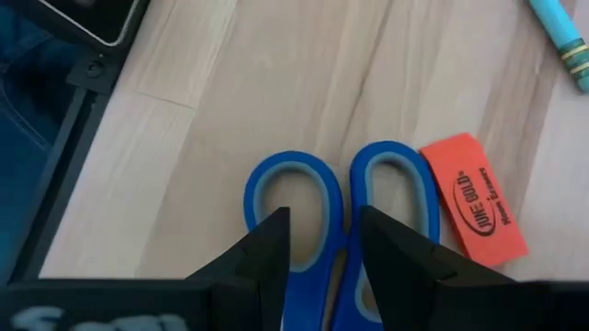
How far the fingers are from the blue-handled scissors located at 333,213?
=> 0.6 cm
